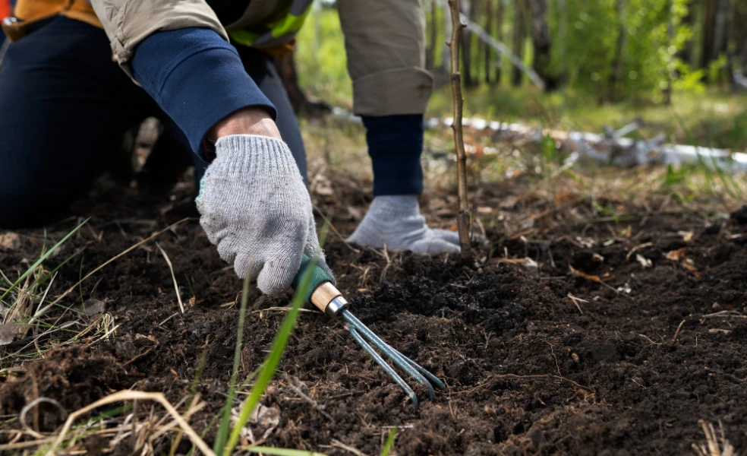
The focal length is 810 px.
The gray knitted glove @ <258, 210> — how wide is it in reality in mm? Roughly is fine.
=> 100 millimetres.
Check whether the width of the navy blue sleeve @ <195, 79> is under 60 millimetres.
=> No.
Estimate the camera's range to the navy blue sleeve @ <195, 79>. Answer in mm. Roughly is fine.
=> 790 millimetres.
